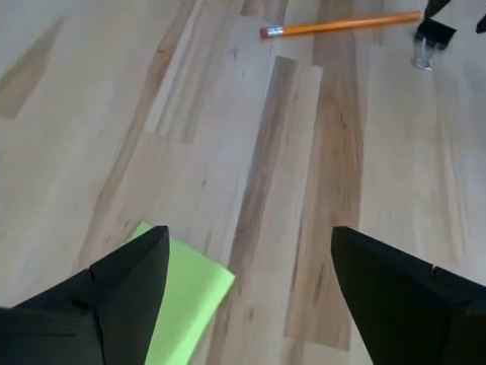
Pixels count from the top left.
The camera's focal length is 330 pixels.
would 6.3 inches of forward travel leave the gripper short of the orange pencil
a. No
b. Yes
b
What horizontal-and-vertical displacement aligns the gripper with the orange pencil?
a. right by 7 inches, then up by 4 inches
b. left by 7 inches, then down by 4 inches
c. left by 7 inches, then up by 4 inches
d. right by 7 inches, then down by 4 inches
a
